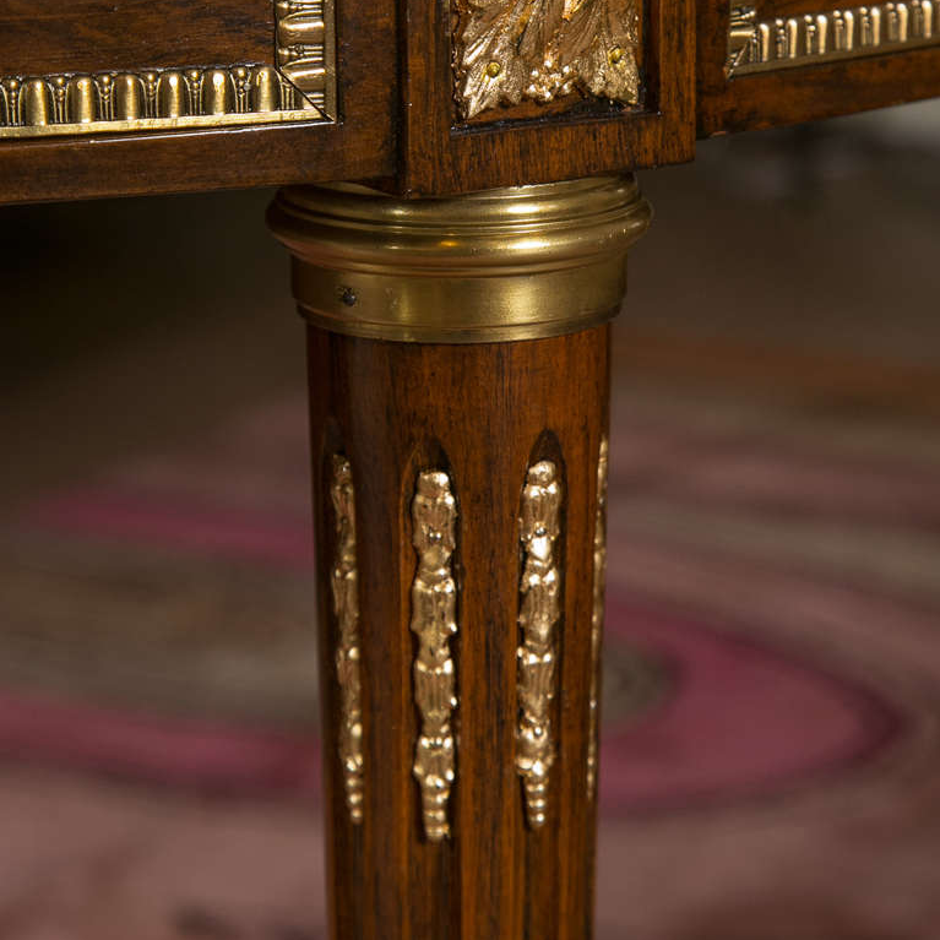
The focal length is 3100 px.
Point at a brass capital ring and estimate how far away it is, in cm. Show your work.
Location: (460, 260)
Edge pixels: (294, 262), (626, 250)
Span in pixels = √((626 − 294)² + (262 − 250)²) = 332 px
Physical span ≈ 6.4 cm
Depth = focal length × physical span / span in pixels = 3100 × 6.4 / 332 = 59.8 cm
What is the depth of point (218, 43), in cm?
53.7
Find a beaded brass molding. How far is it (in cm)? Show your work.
Location: (537, 635)
Edge pixels: (534, 826), (547, 456)
Span in pixels = √((547 − 534)² + (826 − 456)²) = 370 px
Physical span ≈ 7.3 cm
Depth = focal length × physical span / span in pixels = 3100 × 7.3 / 370 = 61.2 cm
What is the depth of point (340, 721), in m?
0.628
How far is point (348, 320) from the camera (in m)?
0.600
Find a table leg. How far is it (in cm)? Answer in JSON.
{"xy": [460, 568], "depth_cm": 60.3}
